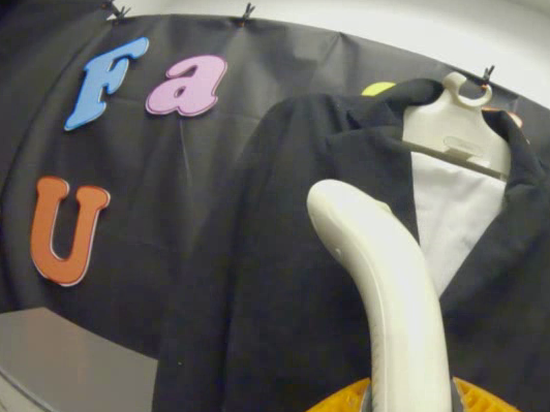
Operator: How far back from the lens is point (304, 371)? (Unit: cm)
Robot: 22.7
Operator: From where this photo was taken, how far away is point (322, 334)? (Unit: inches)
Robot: 9.3
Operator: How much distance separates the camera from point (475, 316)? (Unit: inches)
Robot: 8.8
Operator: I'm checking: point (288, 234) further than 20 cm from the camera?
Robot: Yes
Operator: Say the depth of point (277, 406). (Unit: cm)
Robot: 22.2
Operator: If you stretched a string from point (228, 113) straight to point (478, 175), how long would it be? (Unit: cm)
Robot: 66.4
